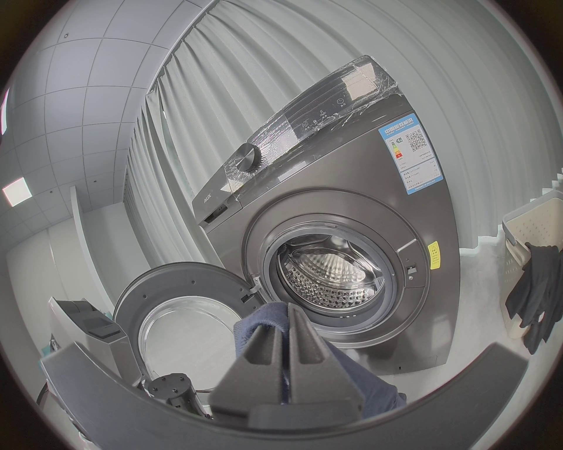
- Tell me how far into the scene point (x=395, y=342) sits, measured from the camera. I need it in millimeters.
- 272 millimeters.
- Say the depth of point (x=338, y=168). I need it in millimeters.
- 230 millimeters.
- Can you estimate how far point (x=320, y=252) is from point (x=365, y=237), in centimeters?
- 39.2 centimeters.
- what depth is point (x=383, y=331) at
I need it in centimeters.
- 29.1 centimeters.
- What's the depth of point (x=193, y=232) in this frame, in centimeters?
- 129.5 centimeters.
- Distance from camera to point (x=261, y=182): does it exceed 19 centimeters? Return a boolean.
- True
